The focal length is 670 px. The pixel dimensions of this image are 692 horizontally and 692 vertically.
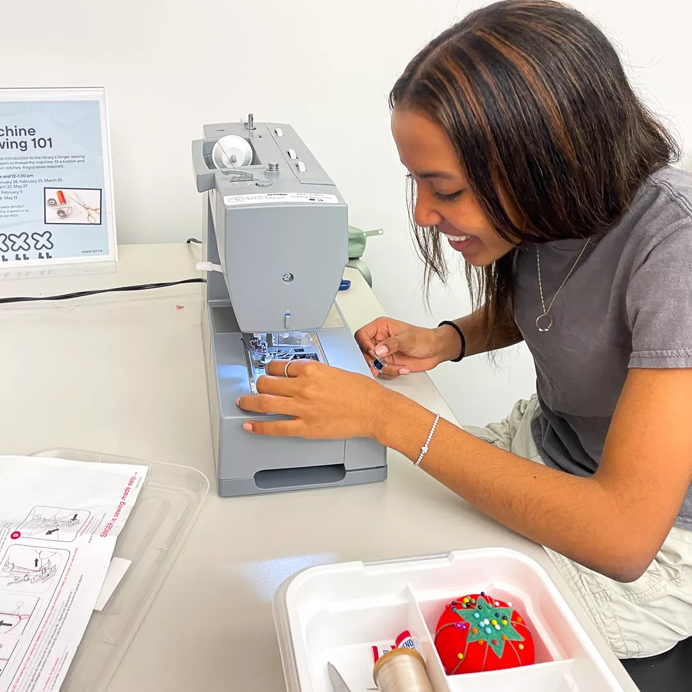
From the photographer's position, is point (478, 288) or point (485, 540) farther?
point (478, 288)

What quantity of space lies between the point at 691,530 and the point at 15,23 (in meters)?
1.50

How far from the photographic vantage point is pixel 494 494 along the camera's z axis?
0.78 meters

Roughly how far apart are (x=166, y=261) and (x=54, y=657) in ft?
3.20

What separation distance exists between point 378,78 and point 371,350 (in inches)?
28.7

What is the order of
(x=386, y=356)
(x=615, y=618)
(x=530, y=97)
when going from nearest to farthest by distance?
(x=530, y=97), (x=615, y=618), (x=386, y=356)

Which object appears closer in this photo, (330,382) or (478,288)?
(330,382)

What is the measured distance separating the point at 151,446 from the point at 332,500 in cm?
27

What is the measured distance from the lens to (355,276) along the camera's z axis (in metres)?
1.49

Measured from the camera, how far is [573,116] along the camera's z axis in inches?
30.2

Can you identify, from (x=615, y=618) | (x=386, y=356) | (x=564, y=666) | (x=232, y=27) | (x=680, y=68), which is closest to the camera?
(x=564, y=666)

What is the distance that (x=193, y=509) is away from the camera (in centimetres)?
82

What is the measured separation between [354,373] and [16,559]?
1.47ft

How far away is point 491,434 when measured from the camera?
1.33 meters

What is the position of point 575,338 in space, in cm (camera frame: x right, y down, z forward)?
(33, -1, 95)

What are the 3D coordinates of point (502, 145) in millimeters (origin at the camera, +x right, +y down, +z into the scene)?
(178, -229, 764)

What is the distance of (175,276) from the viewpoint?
140cm

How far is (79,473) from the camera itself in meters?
0.86

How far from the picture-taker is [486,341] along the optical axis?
50.0 inches

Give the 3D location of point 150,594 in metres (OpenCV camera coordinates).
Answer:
(-0.20, 0.26, 0.70)

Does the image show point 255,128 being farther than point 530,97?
Yes

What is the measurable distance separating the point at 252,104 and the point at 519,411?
88 cm

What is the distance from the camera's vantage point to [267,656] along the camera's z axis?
25.0 inches
